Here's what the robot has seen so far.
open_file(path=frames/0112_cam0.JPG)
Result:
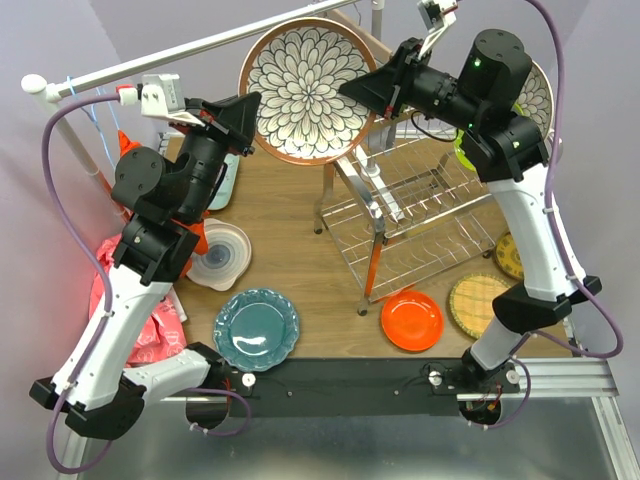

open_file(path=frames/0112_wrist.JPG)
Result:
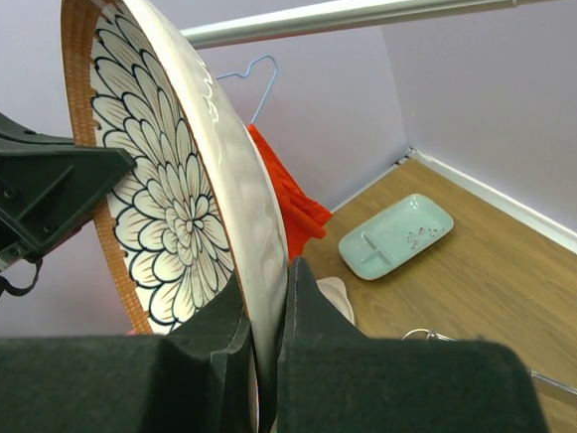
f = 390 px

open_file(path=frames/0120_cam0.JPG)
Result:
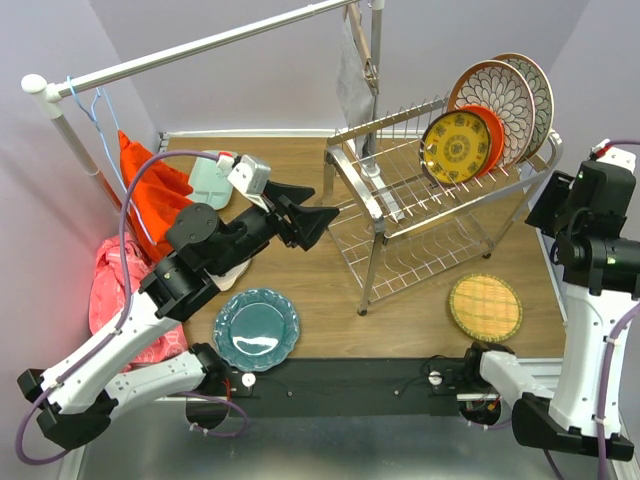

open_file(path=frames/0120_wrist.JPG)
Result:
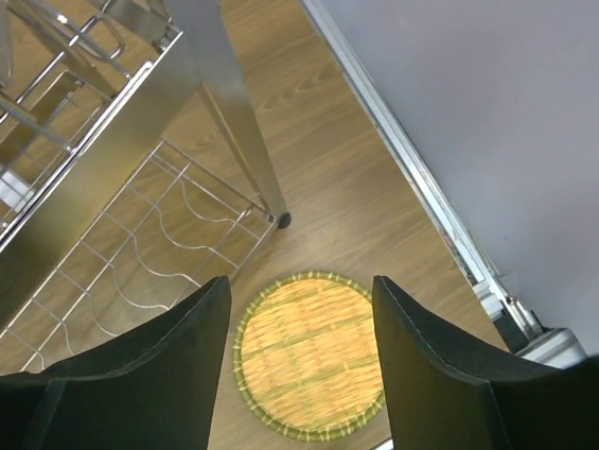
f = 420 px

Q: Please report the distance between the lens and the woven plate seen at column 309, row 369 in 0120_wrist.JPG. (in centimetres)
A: 45.5 cm.
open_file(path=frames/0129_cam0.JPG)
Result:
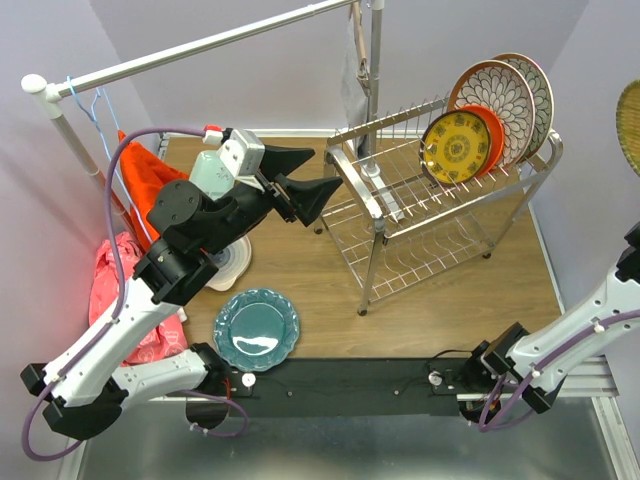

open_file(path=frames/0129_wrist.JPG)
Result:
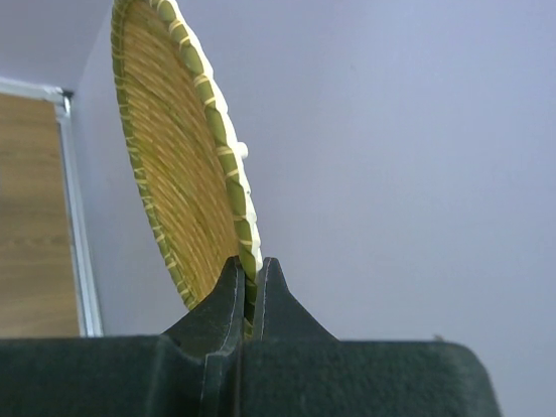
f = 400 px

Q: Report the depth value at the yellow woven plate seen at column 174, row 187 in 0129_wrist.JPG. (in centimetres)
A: 22.7 cm.
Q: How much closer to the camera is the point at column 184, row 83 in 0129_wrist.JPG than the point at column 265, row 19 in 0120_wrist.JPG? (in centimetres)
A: 37.3 cm.
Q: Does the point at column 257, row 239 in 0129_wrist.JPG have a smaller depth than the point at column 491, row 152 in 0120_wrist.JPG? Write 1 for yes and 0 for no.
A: 1
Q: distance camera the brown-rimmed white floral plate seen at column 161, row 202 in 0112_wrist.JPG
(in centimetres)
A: 23.2 cm.
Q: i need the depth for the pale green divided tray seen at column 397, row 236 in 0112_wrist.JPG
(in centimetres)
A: 79.6 cm.
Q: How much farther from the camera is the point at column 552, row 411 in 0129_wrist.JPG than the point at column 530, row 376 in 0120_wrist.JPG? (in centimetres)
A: 15.8 cm.
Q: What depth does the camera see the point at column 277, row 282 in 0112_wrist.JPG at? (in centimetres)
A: 10.7 cm.
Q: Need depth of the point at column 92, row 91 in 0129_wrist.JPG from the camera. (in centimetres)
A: 72.1 cm.
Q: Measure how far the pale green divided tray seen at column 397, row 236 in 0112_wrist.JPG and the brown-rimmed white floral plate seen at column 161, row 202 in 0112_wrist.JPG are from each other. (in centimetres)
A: 64.0 cm.
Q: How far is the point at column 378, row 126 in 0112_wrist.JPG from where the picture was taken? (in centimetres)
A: 90.9 cm.
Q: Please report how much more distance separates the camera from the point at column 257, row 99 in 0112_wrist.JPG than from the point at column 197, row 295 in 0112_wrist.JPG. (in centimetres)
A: 50.7 cm.
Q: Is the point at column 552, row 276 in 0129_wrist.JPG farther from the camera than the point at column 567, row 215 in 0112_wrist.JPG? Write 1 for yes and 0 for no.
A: 0
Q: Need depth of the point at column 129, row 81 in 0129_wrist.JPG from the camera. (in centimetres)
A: 21.5 cm.
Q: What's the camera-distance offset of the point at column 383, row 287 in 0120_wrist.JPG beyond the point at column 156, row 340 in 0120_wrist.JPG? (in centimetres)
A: 3.8 cm.
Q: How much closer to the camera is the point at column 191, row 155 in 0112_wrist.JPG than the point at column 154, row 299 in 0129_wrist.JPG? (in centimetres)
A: 35.5 cm.
